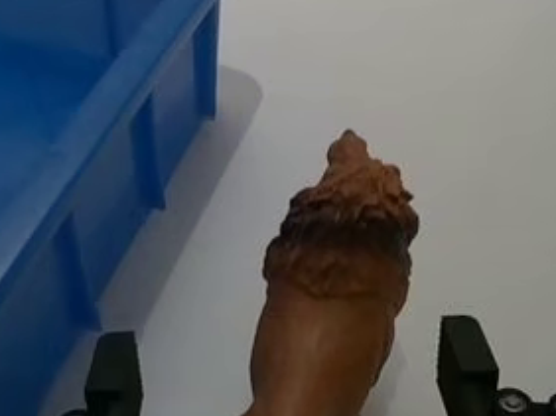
> Is point (71, 314) or is point (411, 38) the farther one from the camera?
Farther: point (411, 38)
> Measure how far point (71, 314) and point (411, 38) are from each other.
I'd say 19.0 centimetres.
> Depth check: which is nearer the camera, point (387, 186) or point (71, 69)?
Should be point (387, 186).
> What's the camera's distance to point (172, 387)?
21.6 centimetres from the camera.
> Give me the depth of point (170, 8).
I'd estimate 20.8 centimetres.
> I need to know if point (139, 170) is closer than 50 centimetres to the camera.
Yes
